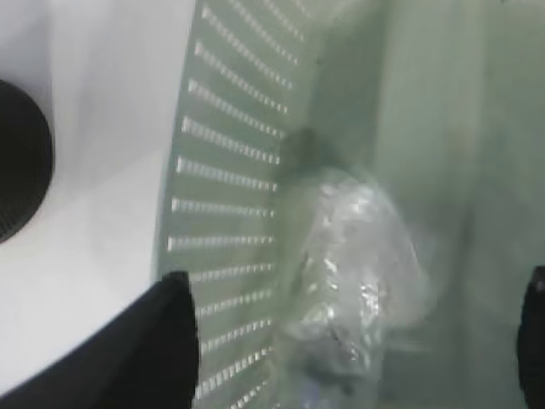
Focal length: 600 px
remaining gripper advance to the crumpled plastic sheet at pixel 349,278?
(A) 98 millimetres (B) 46 millimetres
(A) 98 millimetres

